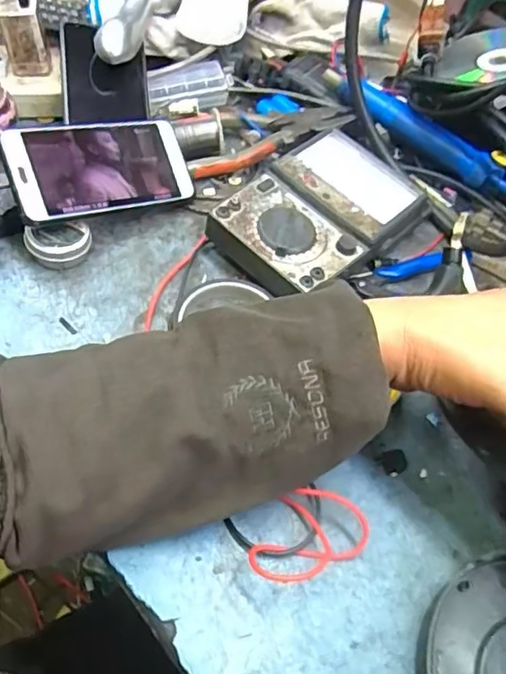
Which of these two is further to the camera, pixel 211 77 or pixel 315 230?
pixel 211 77

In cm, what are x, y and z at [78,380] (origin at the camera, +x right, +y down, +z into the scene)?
(-9.4, 2.3, 30.5)

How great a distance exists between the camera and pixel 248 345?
12.31 inches

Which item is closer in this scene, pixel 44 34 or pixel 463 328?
pixel 463 328

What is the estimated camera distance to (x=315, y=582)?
354 mm

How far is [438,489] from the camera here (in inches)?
15.97

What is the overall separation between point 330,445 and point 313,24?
1.729 ft

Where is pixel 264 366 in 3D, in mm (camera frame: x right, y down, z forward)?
(6, 16, 311)

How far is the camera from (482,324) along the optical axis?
322mm

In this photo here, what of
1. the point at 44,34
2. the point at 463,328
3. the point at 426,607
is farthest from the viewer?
the point at 44,34

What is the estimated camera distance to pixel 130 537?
1.096ft

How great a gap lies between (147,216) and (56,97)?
15.4 cm

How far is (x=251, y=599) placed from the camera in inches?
13.58

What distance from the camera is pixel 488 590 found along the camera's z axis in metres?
0.366

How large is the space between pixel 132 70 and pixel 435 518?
0.471m

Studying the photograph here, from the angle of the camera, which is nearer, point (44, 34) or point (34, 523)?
point (34, 523)

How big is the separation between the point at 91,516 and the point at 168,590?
7.6 cm

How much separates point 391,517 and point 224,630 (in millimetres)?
131

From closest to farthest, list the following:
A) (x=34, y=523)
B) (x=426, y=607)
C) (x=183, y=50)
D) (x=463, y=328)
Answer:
(x=34, y=523), (x=463, y=328), (x=426, y=607), (x=183, y=50)

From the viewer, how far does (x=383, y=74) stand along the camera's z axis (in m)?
0.655

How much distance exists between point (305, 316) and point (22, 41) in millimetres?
392

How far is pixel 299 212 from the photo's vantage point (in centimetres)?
47.4

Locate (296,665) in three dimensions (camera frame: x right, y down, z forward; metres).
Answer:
(0.024, 0.187, 0.328)
